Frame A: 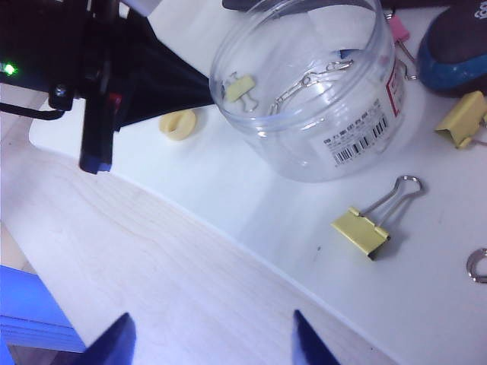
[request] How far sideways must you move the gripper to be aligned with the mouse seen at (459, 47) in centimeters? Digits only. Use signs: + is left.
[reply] -10.9
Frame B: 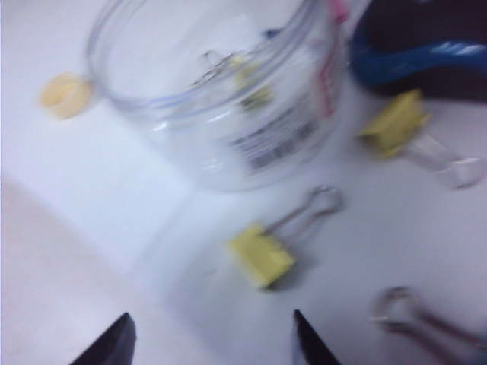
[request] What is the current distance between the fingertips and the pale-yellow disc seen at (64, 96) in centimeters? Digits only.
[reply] 21.9
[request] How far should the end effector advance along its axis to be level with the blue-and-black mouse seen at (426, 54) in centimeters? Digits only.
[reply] 7.9
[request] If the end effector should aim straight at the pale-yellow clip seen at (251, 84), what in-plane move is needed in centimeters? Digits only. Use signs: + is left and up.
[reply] [-0.9, 4.8]
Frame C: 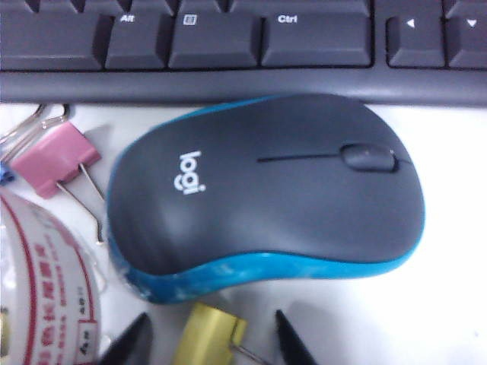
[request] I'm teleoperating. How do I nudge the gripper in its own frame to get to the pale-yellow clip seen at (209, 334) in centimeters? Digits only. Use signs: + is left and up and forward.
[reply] [0.1, -0.3, -0.4]
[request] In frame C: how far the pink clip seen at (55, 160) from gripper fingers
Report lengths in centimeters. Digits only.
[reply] 8.3
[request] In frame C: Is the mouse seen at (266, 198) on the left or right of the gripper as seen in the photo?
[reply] right
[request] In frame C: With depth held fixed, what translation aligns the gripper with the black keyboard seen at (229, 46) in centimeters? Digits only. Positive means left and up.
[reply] [-0.1, 5.8]
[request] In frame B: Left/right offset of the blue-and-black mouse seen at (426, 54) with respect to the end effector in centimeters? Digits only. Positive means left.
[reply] -7.6
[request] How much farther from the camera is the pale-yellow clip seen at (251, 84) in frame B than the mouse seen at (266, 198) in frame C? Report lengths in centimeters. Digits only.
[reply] 3.5
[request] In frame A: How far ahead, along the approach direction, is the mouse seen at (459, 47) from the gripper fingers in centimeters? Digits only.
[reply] 11.8
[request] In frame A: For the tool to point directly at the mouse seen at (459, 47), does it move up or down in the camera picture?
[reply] up
